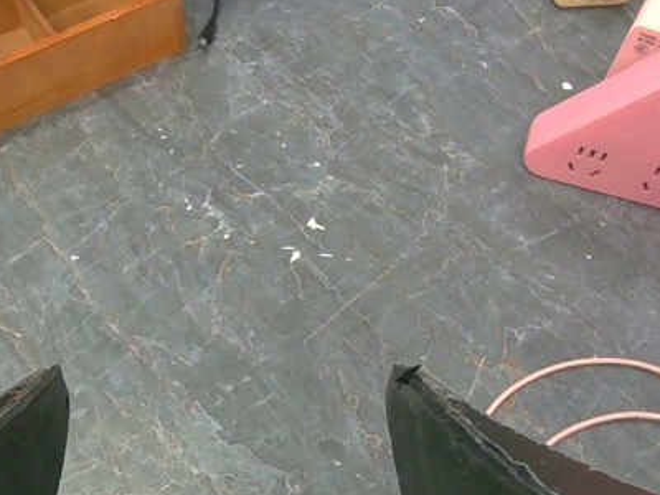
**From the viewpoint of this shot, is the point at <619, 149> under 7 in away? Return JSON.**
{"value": false}

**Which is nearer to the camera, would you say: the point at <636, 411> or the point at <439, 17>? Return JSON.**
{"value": "point at <636, 411>"}

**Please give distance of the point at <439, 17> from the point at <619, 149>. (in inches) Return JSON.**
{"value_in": 7.1}

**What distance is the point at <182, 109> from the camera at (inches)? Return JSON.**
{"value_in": 18.6}

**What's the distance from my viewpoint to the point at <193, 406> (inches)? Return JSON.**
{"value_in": 13.9}

